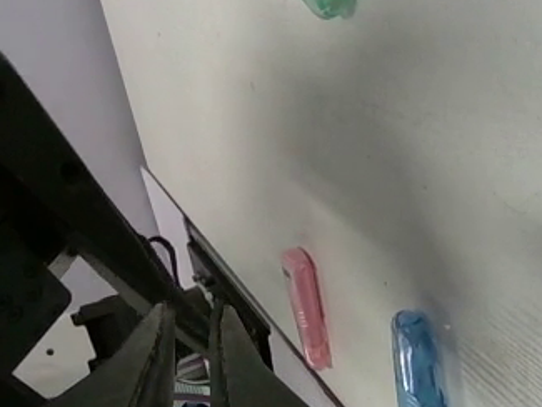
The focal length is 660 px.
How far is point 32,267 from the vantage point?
0.218 metres

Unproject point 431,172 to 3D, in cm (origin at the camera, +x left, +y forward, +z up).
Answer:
(-5.7, 23.9, 1.1)

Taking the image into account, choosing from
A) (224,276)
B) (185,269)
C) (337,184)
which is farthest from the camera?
(185,269)

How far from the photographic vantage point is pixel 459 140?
0.713 ft

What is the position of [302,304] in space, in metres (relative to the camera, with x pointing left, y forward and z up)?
(-0.018, 0.393, -0.061)

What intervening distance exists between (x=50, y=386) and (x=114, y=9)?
398mm

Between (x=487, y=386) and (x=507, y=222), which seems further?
(x=487, y=386)

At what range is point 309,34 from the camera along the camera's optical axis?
0.292 metres

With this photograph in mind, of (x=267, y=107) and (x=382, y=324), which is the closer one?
(x=382, y=324)

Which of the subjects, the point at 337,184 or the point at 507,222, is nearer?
the point at 507,222

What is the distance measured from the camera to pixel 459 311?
25.1cm

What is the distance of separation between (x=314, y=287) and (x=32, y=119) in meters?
0.236

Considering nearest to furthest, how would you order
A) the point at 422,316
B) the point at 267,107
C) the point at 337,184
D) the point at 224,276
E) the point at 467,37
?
the point at 467,37 → the point at 422,316 → the point at 337,184 → the point at 267,107 → the point at 224,276

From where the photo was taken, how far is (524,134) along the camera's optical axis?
18.9 centimetres

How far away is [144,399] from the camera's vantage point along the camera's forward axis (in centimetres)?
8.9

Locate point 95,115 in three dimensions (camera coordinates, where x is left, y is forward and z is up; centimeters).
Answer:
(22.7, 83.7, 11.2)

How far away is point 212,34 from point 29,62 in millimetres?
453

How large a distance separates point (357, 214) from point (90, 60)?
0.598 m

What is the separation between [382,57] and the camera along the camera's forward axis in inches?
9.60

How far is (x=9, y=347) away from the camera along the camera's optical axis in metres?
0.219

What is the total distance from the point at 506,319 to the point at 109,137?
27.73 inches

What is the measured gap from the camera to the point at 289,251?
0.398 meters

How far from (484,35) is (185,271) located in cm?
67.7
